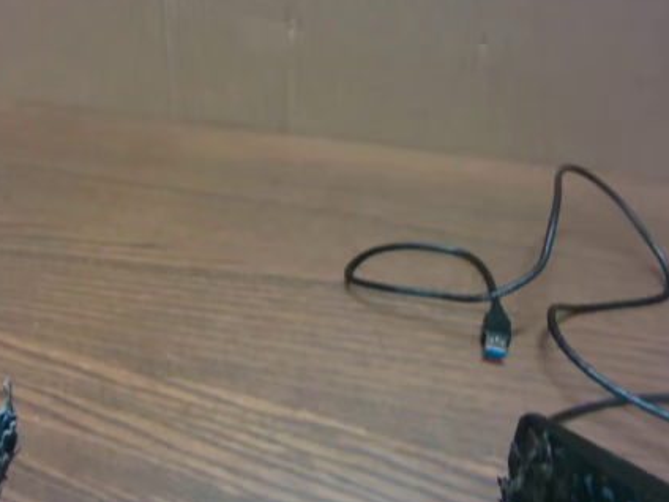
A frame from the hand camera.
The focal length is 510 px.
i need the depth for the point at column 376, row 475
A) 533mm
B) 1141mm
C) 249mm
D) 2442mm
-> C
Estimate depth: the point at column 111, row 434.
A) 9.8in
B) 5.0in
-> A
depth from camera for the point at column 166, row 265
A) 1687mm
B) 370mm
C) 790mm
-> B
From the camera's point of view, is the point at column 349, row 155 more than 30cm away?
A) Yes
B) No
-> A
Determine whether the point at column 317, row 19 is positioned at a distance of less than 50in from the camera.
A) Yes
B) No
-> A
